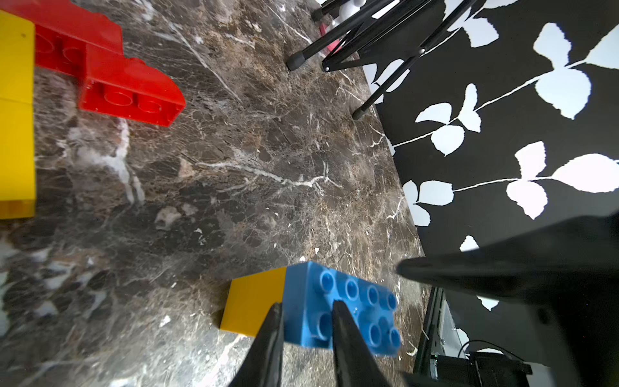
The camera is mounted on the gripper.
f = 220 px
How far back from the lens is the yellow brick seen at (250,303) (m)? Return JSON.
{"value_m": 0.129}

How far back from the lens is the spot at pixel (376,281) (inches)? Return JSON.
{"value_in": 13.9}

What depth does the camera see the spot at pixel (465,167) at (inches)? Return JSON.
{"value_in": 23.9}

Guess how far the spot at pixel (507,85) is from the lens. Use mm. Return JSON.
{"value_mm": 536}

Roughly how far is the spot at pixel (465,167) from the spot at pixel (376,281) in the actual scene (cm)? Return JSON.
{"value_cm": 46.3}

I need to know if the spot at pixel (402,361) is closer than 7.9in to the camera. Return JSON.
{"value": false}

